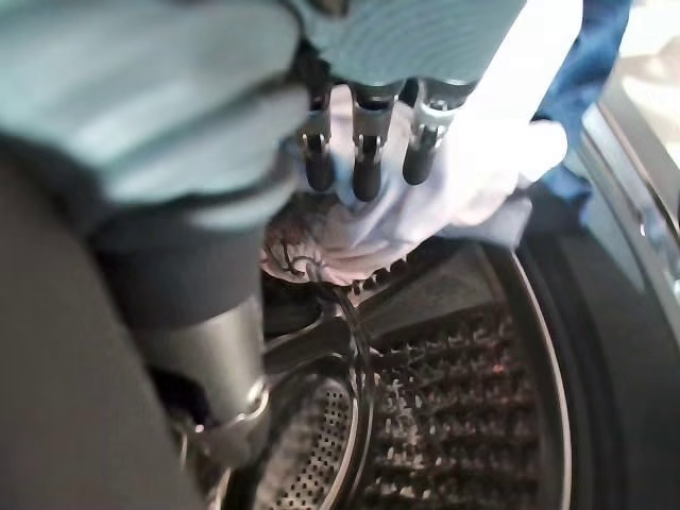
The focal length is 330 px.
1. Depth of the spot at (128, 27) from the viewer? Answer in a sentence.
The estimated depth of the spot at (128, 27) from the camera is 4.2 cm.
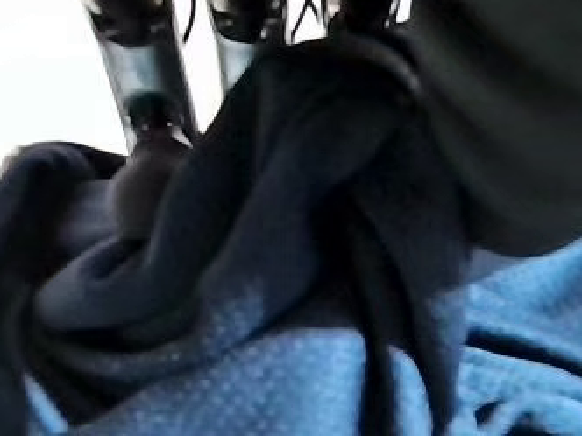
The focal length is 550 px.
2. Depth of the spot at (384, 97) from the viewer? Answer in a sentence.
The estimated depth of the spot at (384, 97) from the camera is 9.0 cm.
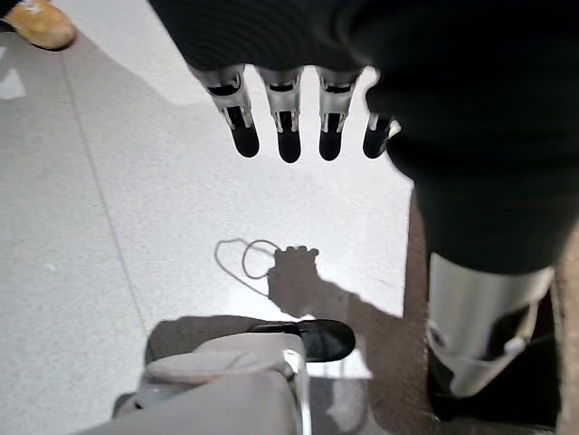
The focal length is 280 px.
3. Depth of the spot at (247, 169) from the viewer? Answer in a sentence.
The estimated depth of the spot at (247, 169) from the camera is 57.0 cm.
